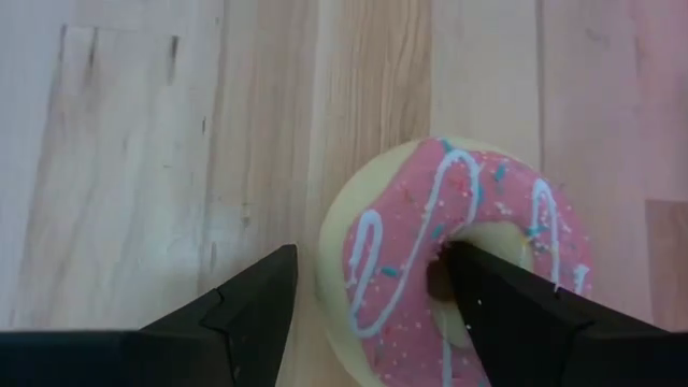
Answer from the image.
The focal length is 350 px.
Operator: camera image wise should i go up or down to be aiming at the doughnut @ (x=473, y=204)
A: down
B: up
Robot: B: up
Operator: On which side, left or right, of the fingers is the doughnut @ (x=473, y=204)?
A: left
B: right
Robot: B: right
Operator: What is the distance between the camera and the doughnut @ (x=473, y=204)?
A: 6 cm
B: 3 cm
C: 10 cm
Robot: C: 10 cm
